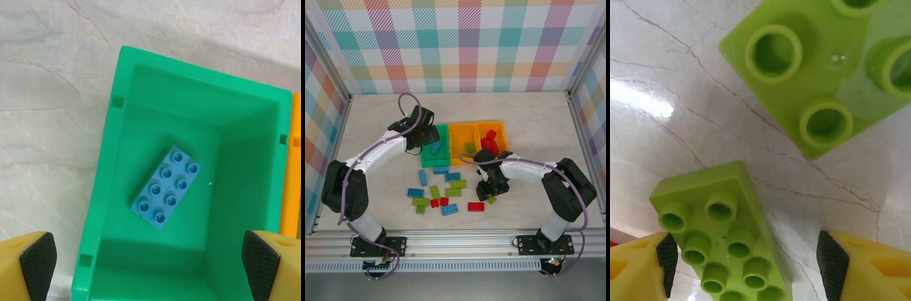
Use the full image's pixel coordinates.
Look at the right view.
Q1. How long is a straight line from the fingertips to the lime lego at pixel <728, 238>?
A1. 0.8 inches away.

